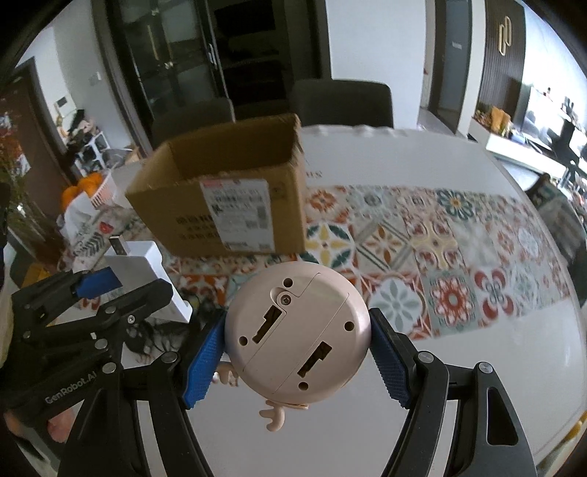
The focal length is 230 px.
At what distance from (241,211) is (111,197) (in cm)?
58.2

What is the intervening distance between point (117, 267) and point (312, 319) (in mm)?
139

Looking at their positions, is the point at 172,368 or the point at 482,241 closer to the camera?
the point at 172,368

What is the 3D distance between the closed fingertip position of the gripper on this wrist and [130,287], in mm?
130

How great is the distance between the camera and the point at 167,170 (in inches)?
12.90

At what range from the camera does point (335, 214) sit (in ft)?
1.224

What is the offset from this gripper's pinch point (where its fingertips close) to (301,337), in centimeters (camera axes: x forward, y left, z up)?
(-3.7, -0.1, 0.0)

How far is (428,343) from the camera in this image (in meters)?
0.232

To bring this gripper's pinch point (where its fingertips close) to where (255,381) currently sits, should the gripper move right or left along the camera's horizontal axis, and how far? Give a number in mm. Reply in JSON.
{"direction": "left", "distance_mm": 19}

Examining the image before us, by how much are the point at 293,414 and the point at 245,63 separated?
11.314 feet

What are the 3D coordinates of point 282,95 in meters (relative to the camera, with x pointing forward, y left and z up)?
(2.616, 0.197, 2.209)

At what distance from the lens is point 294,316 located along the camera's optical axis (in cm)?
9.5

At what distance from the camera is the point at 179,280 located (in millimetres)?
326

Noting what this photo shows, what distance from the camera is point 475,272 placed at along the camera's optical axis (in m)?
0.276

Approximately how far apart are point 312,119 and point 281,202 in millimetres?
647

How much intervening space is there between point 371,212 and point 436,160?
288 mm

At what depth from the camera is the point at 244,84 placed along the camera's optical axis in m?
2.466

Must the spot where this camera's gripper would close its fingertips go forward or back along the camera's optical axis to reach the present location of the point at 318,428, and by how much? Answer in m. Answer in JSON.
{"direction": "forward", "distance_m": 0.064}

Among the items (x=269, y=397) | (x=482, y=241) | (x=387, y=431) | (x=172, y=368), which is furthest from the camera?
(x=482, y=241)

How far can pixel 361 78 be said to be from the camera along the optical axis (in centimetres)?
104.6

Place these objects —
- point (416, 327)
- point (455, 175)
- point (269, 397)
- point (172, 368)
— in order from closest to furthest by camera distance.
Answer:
point (172, 368) < point (269, 397) < point (416, 327) < point (455, 175)

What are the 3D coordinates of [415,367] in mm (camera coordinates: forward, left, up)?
(67, -43, -42)

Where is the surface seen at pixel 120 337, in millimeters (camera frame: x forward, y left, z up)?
(82, 88, -42)

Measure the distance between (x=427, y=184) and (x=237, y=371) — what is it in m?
0.480

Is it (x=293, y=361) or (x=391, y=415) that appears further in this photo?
(x=391, y=415)

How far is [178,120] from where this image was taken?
24.78 inches

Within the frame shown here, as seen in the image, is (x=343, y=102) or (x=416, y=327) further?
(x=343, y=102)
